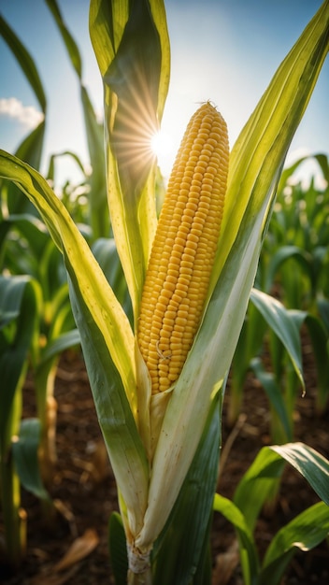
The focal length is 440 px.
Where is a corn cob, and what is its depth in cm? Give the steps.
Position in the image: (185, 249)
Edge pixels: (154, 392), (210, 106)
Apparent span = sqrt((210 - 154)^2 + (392 - 106)^2) = 291 px
True span ≈ 18.0 cm
Distance from the camera = focal length * true span / apparent span = 440 * 18.0 / 291 = 27.2 cm
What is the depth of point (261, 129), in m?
0.277
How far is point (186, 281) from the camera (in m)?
0.268
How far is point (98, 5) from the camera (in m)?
0.259
